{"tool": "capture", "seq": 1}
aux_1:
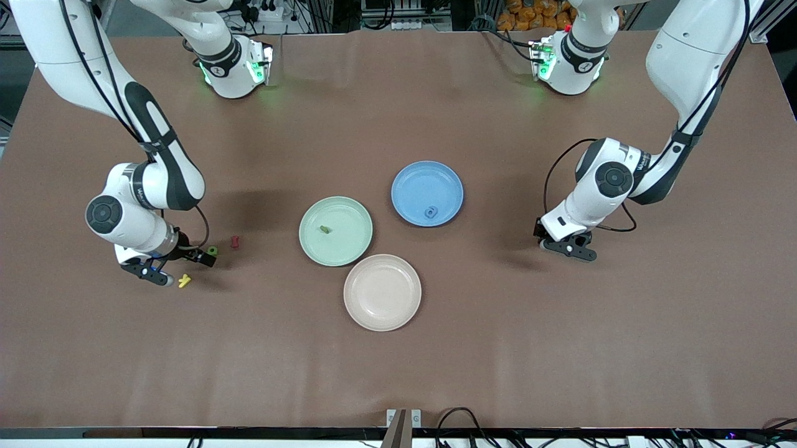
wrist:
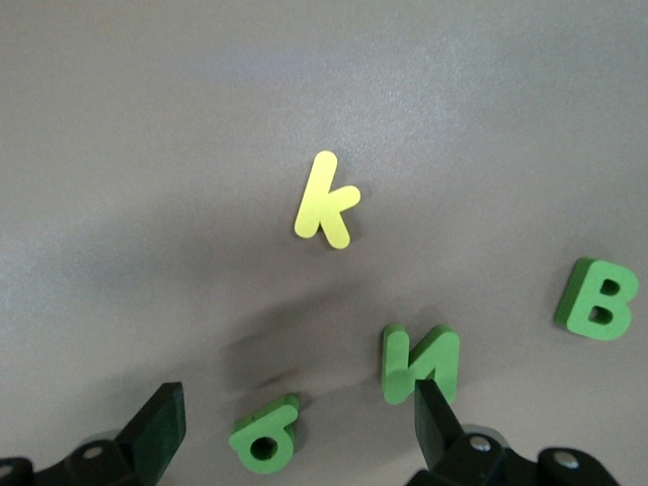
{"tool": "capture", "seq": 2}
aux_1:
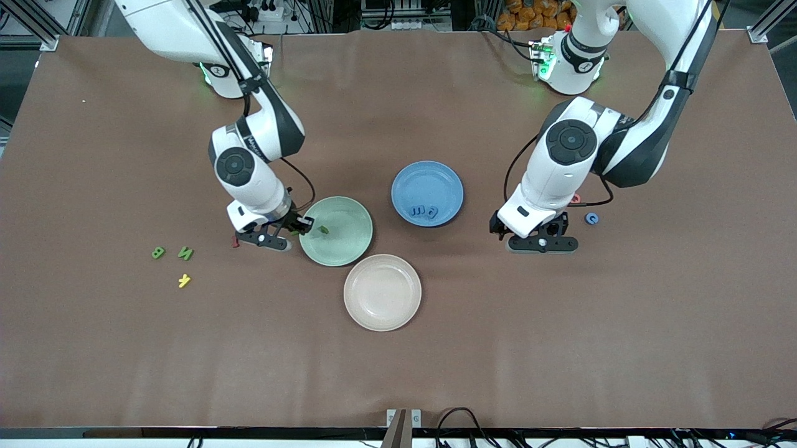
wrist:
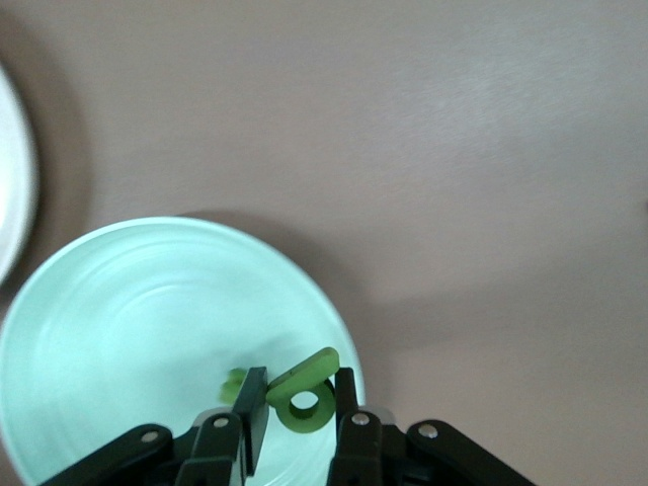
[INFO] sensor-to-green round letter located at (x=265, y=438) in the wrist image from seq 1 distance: 16.9 centimeters.
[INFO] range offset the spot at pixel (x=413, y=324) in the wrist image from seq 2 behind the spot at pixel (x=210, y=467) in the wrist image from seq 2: 13.3 centimeters.
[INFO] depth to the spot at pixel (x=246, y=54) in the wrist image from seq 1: 14.6 centimeters.
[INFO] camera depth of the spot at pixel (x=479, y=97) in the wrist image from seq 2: 20.5 centimeters.
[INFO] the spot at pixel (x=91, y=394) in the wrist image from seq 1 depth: 16.5 centimeters.
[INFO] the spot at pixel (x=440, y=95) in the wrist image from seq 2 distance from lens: 20.6 centimeters.
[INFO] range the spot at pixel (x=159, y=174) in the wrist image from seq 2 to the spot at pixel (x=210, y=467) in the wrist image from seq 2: 17.1 centimeters.
